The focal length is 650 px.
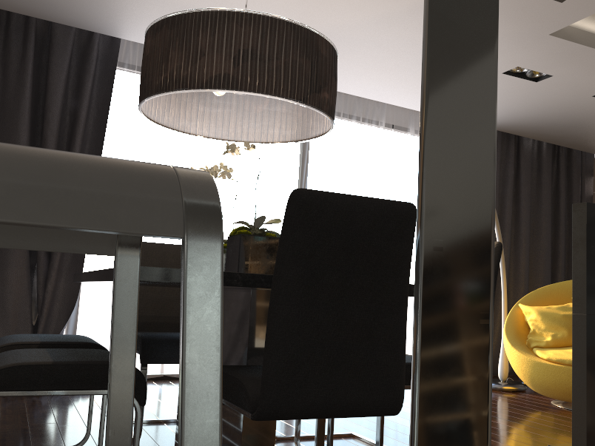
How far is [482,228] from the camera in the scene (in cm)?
48

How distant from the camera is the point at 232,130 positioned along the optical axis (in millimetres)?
2906

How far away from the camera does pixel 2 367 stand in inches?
71.0

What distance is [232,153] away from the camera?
236 cm

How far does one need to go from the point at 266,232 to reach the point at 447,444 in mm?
1918

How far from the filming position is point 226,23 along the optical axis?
2.35 m

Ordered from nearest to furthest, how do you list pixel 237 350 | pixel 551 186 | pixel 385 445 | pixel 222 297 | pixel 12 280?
pixel 222 297 → pixel 237 350 → pixel 385 445 → pixel 12 280 → pixel 551 186

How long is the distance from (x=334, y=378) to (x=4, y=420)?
8.20 ft

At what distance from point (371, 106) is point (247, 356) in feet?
15.0

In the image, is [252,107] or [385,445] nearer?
[252,107]

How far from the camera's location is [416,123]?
6688 millimetres

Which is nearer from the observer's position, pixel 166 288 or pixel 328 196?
pixel 328 196

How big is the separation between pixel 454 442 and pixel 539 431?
367cm

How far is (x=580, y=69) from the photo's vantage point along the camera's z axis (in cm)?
473

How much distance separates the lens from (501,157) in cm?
681

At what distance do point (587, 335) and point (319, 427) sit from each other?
1776 millimetres

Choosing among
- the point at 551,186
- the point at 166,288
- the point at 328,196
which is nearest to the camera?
the point at 328,196

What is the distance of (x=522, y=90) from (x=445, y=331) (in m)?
5.27

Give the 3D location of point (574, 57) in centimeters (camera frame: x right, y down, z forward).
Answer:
(198, -118, 452)

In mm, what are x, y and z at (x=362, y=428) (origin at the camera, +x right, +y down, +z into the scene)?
(359, 1139, 3604)

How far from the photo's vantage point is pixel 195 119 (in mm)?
2761

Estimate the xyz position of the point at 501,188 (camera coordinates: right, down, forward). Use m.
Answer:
(2.16, -0.37, 6.78)

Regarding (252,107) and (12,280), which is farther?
(12,280)
